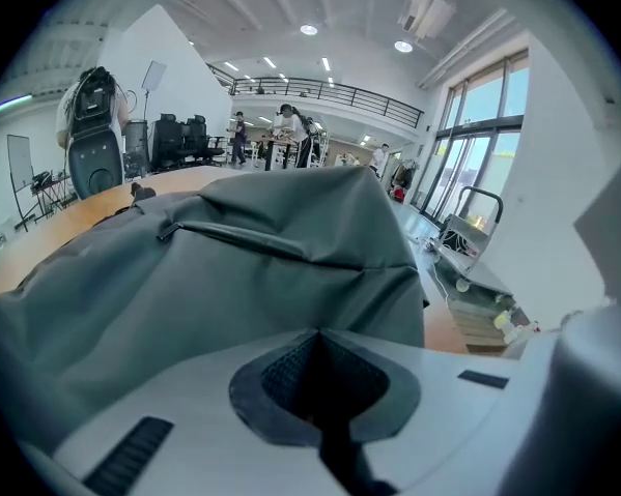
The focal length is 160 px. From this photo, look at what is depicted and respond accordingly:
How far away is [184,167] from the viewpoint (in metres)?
2.593

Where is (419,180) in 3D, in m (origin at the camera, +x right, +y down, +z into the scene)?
(3.505, -2.213, 4.202)

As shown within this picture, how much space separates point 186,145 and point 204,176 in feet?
10.571

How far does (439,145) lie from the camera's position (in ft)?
11.130

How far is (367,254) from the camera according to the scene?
0.133m

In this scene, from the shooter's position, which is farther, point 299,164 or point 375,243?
point 299,164

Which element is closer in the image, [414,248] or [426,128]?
[414,248]

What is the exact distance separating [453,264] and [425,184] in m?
4.099

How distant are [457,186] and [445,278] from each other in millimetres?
2946

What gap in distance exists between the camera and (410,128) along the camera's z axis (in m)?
4.070

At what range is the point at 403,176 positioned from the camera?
4334 millimetres

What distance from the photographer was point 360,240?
0.443 feet

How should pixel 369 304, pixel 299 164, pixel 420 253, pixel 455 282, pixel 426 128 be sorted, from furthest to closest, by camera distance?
1. pixel 426 128
2. pixel 299 164
3. pixel 420 253
4. pixel 455 282
5. pixel 369 304

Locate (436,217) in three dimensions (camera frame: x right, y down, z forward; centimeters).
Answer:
(316.8, -77.4, 322.7)

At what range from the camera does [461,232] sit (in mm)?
1107

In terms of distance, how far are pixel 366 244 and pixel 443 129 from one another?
237.84 inches

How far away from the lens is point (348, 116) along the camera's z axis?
14.246 ft
